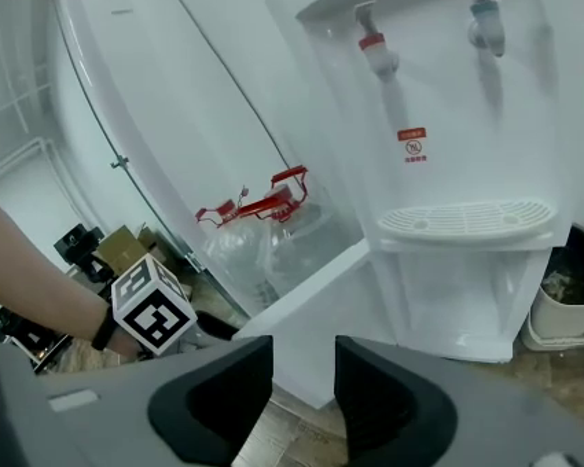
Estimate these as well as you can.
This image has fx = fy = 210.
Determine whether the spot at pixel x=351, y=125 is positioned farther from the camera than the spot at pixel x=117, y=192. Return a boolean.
false
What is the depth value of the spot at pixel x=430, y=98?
About 17.8 cm.
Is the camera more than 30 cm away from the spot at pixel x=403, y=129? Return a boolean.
false
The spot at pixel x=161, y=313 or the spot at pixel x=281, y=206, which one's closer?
the spot at pixel x=161, y=313
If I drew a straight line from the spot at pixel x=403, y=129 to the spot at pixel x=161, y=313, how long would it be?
That's roughly 34.4 cm.
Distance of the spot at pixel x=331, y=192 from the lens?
I'd say 59.4 cm.
